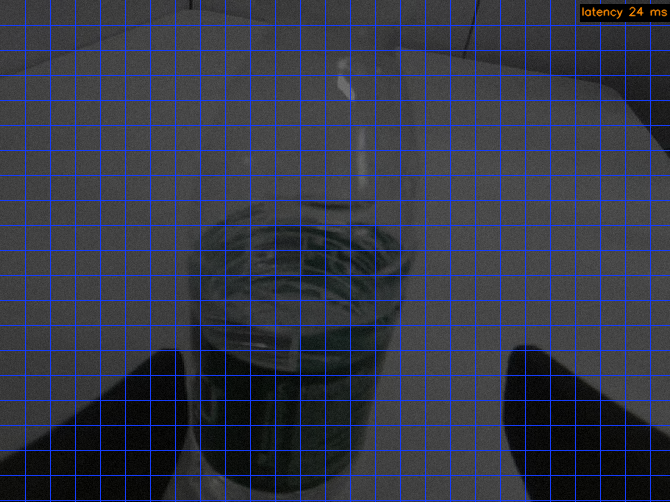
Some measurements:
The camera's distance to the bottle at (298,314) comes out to 12.4 centimetres.
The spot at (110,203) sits 31.0 centimetres from the camera.
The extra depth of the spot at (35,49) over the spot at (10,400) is 28.8 centimetres.
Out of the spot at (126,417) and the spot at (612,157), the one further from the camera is the spot at (612,157).
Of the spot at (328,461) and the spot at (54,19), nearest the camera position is the spot at (328,461).
